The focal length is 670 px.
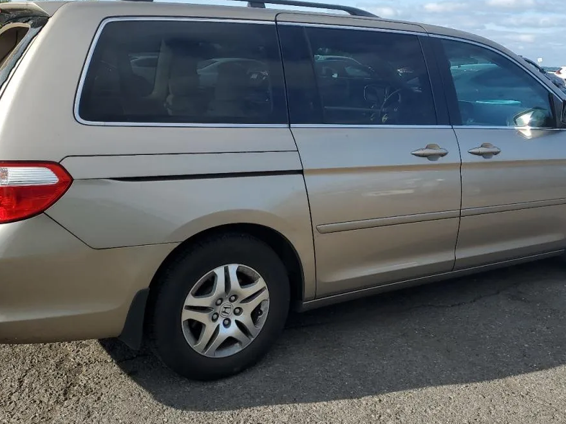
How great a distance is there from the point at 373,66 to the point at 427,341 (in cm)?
161

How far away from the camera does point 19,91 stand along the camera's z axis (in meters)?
2.85

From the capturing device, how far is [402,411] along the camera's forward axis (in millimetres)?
3104

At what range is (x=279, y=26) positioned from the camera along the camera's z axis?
356 centimetres

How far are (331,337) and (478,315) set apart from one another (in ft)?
3.32

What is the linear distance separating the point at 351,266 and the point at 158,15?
1646 millimetres

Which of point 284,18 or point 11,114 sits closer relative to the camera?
point 11,114

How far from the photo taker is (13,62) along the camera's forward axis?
3032mm

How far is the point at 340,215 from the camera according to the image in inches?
139

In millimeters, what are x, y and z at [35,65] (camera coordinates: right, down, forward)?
(-1069, -634, 2910)

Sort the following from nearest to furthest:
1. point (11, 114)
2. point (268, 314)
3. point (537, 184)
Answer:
point (11, 114), point (268, 314), point (537, 184)

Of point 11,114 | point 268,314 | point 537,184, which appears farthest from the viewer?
point 537,184

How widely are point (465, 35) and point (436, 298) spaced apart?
1747 millimetres

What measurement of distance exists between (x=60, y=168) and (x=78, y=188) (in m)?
0.11

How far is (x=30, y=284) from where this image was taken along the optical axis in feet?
9.27

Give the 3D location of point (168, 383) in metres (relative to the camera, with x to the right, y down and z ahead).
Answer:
(-0.56, 0.84, 3.34)

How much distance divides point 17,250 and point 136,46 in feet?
3.53

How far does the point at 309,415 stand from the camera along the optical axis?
3071 mm

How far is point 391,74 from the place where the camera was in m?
3.93

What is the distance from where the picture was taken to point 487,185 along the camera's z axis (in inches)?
161

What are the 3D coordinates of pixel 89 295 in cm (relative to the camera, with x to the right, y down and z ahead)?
(-84, 36, 296)

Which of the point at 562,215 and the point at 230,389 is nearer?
the point at 230,389

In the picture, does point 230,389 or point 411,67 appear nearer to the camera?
point 230,389
